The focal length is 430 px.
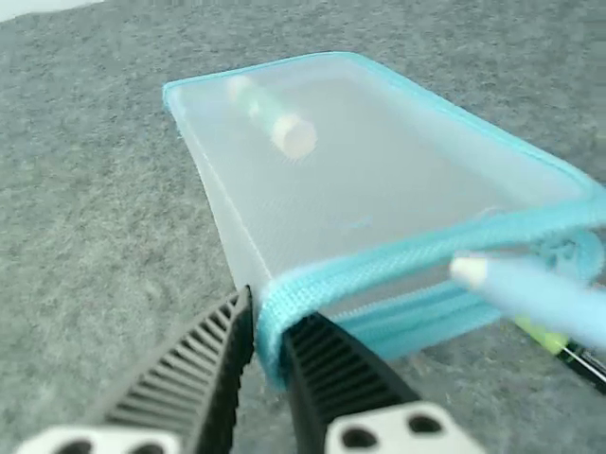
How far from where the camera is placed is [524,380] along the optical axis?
160 millimetres

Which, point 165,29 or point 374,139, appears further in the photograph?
point 165,29

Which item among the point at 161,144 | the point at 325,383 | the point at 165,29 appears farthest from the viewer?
the point at 165,29

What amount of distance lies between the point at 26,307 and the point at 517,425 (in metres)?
0.21

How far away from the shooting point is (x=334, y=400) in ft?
0.27

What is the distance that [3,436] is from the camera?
0.17 m

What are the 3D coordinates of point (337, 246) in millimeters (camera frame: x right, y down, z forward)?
(14, 7, 170)

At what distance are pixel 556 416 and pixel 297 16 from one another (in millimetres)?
252

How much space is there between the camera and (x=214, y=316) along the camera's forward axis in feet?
0.36

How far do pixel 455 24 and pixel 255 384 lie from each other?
0.22 m

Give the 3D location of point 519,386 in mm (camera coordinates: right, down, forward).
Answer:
(81, 58, 160)

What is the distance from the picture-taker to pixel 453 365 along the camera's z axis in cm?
16.5

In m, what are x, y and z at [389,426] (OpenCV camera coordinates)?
(0.015, 0.033, 0.072)

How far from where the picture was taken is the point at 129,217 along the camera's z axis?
212 mm

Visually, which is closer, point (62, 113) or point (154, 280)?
point (154, 280)

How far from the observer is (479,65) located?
23.0 centimetres

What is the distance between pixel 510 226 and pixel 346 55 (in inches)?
6.92

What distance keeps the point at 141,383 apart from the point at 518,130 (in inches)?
7.93

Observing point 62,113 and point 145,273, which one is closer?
point 145,273

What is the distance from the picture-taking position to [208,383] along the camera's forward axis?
87 millimetres

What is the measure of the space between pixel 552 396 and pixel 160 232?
178mm

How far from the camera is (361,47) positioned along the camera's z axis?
0.25 metres

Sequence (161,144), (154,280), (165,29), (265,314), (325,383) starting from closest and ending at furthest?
(325,383) → (265,314) → (154,280) → (161,144) → (165,29)
